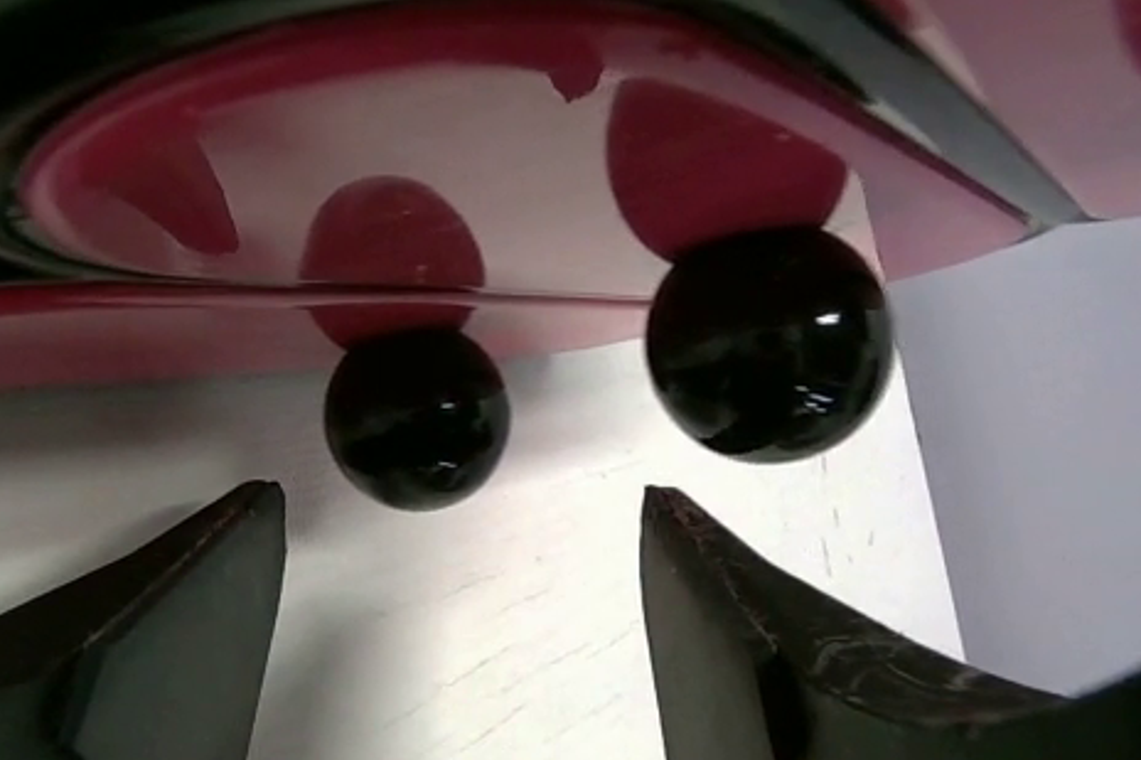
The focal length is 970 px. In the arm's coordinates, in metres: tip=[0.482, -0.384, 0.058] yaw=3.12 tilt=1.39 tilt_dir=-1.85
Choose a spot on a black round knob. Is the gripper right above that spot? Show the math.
Black round knob: pixel (770, 338)
Going straight down, the gripper lands at: (458, 506)
Gap right in the picture ≈ -0.015 m (measured in the arm's xy plane; from this camera angle, the point appears right of the landing spot)
Gap up in the picture ≈ 0.007 m
Picture right, in the arm's axes = (cos(yaw), sin(yaw)) = (cos(3.12), sin(3.12)) = (-1.000, 0.022)
Picture up, in the arm's axes = (-sin(yaw), cos(yaw)) = (-0.022, -1.000)
Move = gap right · picture right + gap up · picture up = -0.015 · (-1.000, 0.022) + 0.007 · (-0.022, -1.000) = (0.015, -0.007) m
New position = tip + move = (0.482, -0.384) + (0.015, -0.007) = (0.497, -0.391) m
Distance to move = √(0.015² + (-0.007)²) = 0.017 m
Lined up (within 0.02 m)? 0.017 < 0.02, so yes
